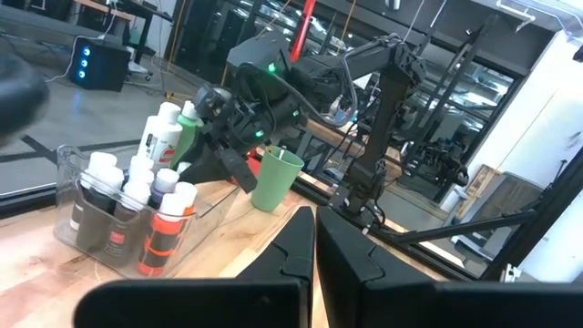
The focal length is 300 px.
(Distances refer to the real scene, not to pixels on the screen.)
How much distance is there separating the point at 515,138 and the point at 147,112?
4.435 m

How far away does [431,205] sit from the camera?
3.702 meters

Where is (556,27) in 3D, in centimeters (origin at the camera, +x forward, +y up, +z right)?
(345.5, 165.0, 310.3)

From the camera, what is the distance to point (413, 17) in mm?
3892

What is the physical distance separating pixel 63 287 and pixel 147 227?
0.313 feet

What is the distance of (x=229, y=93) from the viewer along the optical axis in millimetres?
388

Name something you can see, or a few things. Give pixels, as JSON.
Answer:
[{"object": "clear tray", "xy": [92, 245]}]

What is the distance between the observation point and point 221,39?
4.438m

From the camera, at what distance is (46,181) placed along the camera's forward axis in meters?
1.666

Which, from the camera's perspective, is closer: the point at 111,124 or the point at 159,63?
the point at 111,124

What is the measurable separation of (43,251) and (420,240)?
725mm

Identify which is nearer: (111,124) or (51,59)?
(111,124)

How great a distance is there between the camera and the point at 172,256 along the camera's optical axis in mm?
358

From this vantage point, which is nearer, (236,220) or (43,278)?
(43,278)

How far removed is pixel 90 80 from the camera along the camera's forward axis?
3.197m

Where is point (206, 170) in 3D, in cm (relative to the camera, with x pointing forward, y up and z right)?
(40.5, -0.5, -11.9)

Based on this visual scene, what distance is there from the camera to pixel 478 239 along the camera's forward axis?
2.302 meters

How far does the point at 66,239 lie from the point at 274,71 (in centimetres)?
31.7
